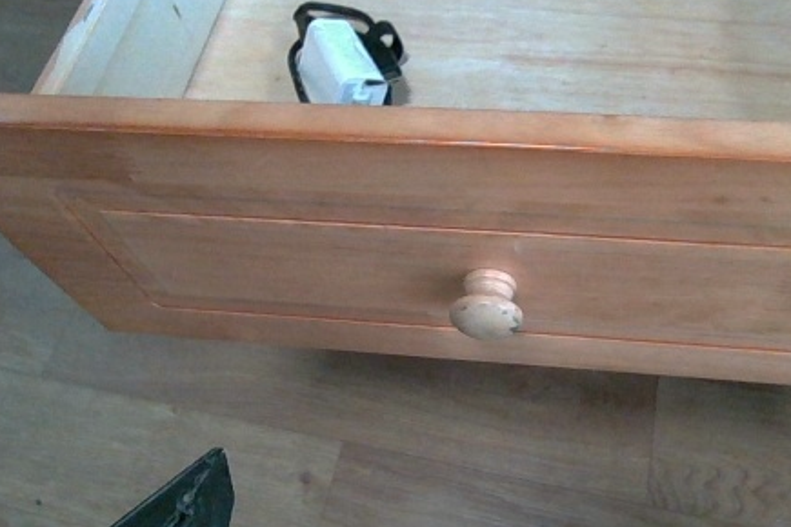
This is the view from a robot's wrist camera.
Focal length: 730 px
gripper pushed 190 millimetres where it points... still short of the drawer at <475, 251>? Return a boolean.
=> False
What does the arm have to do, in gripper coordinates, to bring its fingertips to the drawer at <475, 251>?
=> 3 millimetres to the left / 35 millimetres down / 141 millimetres forward
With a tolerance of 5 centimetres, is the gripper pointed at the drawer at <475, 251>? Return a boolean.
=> True
